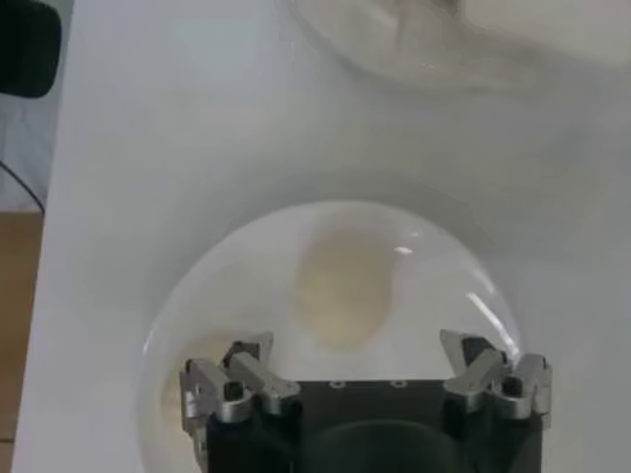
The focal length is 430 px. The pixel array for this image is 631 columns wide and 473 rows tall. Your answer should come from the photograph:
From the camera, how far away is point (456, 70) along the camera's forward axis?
1.142 ft

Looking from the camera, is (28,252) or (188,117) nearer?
(188,117)

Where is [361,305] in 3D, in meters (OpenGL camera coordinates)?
(0.038, -0.055, -0.342)

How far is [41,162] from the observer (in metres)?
0.798

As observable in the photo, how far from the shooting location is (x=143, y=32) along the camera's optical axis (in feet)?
1.071

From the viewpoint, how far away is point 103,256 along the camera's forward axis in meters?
0.327

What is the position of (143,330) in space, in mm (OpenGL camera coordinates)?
(-131, -72, -331)

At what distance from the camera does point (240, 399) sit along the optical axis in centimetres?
14.7

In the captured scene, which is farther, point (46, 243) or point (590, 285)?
point (590, 285)

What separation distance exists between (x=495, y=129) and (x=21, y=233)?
109.3 centimetres

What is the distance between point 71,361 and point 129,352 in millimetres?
41

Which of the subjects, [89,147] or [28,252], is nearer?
[89,147]

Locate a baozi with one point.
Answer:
(342,289)

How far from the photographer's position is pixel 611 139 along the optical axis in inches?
14.30

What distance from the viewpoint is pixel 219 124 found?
1.093 feet

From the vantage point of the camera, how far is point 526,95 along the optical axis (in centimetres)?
35.6

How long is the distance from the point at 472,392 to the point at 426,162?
236 millimetres

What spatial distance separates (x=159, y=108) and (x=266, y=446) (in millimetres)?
273
